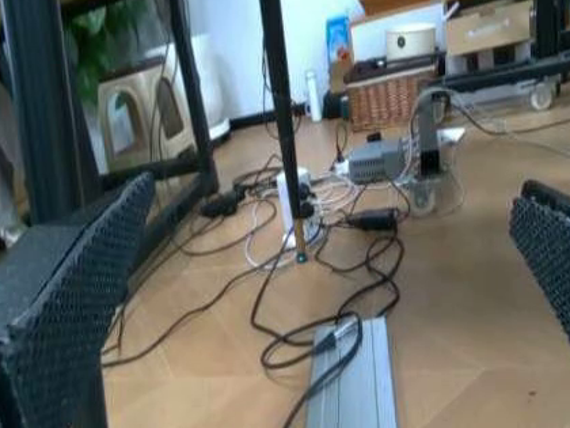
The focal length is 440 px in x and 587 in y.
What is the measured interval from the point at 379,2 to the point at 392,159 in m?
1.030

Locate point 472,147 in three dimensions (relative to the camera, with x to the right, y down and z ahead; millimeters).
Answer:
(644, -171, 1463)

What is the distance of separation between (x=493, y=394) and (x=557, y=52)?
4.489 feet

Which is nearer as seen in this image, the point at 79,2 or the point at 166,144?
the point at 79,2

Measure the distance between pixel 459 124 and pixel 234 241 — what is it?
99.0 cm

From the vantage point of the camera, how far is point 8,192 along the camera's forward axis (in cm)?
182.3

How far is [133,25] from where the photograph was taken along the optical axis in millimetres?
2491

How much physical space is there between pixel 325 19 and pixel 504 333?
2.053 metres

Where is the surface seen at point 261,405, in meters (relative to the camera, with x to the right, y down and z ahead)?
(-0.040, 0.245, 0.761)

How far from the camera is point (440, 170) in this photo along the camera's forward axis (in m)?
1.149

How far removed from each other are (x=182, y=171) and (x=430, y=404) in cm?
148.9

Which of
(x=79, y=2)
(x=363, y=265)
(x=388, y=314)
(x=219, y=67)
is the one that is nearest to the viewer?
(x=388, y=314)

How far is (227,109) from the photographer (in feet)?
9.397

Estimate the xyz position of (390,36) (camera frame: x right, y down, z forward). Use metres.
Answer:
(0.483, -0.612, 1.955)

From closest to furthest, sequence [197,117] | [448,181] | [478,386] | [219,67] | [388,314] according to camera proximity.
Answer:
1. [478,386]
2. [388,314]
3. [448,181]
4. [197,117]
5. [219,67]

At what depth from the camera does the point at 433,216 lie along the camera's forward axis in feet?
3.765

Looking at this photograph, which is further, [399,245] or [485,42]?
[485,42]

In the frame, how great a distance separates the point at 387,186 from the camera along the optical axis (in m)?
1.392

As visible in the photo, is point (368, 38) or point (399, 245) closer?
point (399, 245)

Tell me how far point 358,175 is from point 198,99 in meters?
0.721

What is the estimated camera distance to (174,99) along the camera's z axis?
2.271 m

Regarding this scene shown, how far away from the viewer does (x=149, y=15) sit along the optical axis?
8.334ft

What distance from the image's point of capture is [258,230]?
139.4cm
